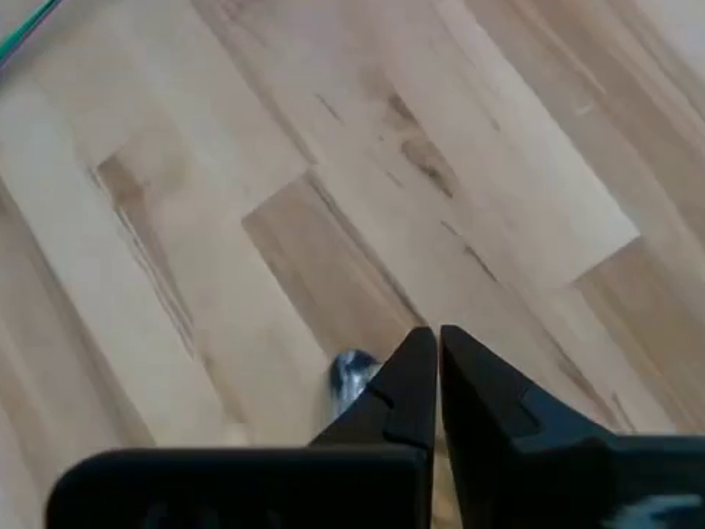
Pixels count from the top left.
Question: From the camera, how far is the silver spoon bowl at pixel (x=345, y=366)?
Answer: About 19.4 cm

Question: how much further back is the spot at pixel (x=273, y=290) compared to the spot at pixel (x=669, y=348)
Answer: About 3.8 cm

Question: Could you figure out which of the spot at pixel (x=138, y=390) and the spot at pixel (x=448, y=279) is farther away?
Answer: The spot at pixel (x=138, y=390)

